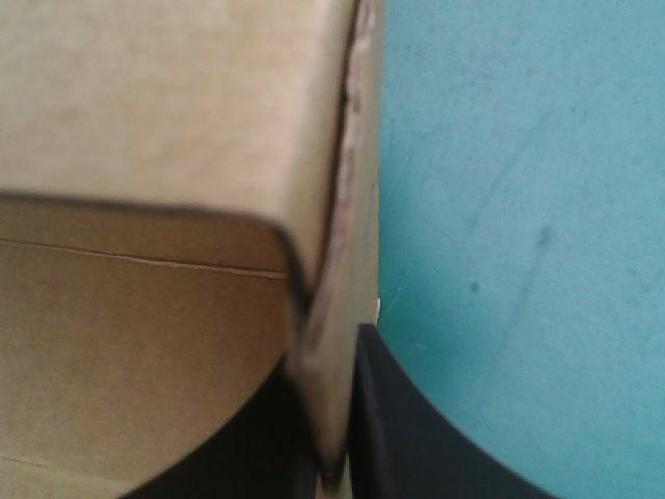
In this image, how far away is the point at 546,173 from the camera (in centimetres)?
23.3

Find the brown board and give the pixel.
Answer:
(333, 343)

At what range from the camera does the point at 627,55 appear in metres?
0.23

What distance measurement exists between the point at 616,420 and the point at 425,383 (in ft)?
0.27

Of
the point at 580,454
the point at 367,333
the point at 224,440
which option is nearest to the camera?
the point at 224,440

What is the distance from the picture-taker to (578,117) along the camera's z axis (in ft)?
0.76

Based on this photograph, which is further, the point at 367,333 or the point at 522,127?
the point at 522,127

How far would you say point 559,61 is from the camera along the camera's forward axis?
236mm

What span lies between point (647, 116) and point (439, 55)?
0.314ft

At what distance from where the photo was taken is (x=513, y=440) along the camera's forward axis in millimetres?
226

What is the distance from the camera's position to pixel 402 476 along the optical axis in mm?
64

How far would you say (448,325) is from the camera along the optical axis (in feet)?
0.77

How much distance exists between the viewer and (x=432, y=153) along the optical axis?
0.24 meters

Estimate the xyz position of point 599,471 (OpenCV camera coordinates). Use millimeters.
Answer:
(114, 105, 220)

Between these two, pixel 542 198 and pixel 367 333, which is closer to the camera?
pixel 367 333

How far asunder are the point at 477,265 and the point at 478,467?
0.17 meters

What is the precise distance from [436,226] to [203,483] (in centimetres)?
19.1

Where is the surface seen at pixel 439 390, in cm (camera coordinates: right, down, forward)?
(4.8, 7.4, 23.2)
